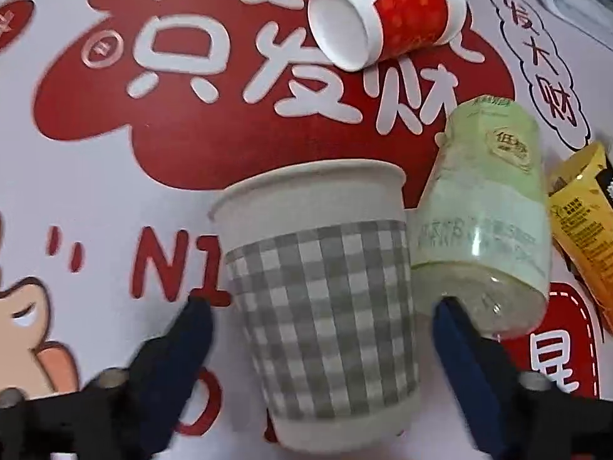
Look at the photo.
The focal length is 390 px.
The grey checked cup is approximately 0.05 m in width.
